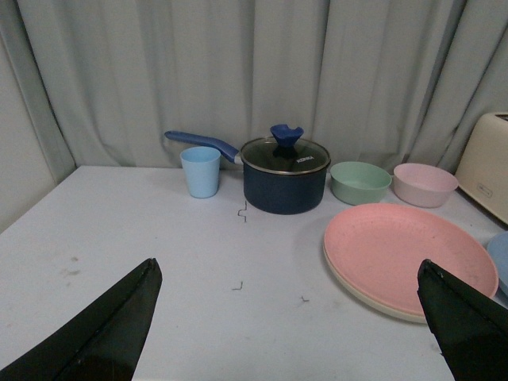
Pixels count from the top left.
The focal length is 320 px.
the pink plate located at (378, 244) approach depth from fingertips (cm) ... 32
the pink plate located at (378, 244) offset from gripper (L/R) (cm; count right as positive) ... 19
